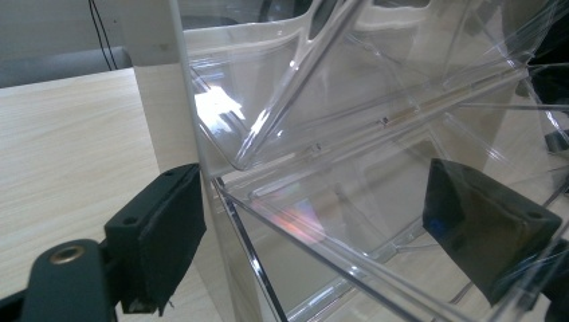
How much farther from the viewer is the spot at (x=98, y=57) than the spot at (x=98, y=157) in centimetres?
Answer: 110.8 cm
How much farther from the viewer is the spot at (x=94, y=34) than the spot at (x=428, y=282) in centimetres?
Answer: 111.5 cm
How much farther from the viewer is the spot at (x=71, y=66) than the spot at (x=14, y=281) in centimetres?
Answer: 113.8 cm
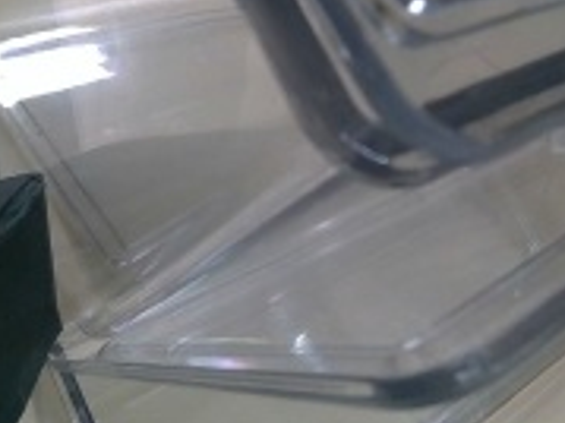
How much farther from the viewer is the spot at (x=563, y=336) than the spot at (x=121, y=399) in centimetres?
Answer: 6.1 cm
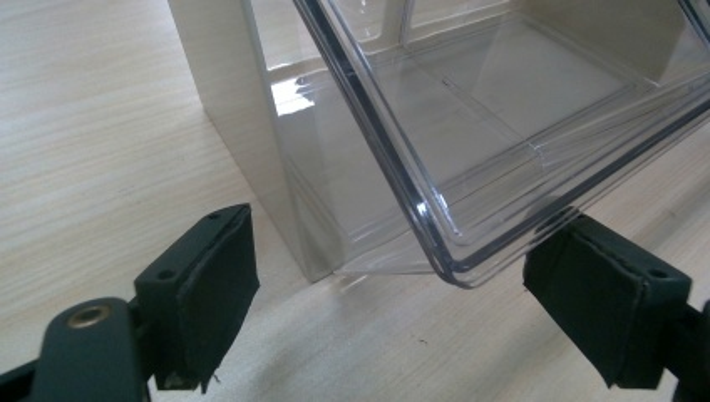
How much farther from the viewer is the spot at (x=329, y=183) than the spot at (x=481, y=372) in centimetres?
Answer: 4.7 cm
